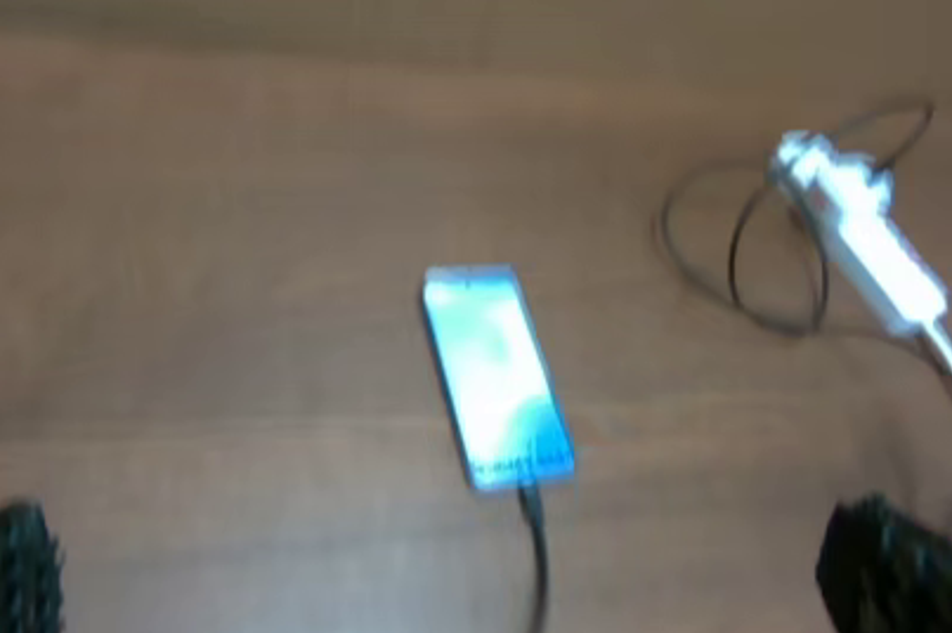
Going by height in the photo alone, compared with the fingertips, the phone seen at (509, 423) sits higher.
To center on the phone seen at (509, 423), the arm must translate right.
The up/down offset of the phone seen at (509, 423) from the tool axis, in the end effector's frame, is 0.24 m down.
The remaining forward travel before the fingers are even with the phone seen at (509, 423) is 0.34 m.
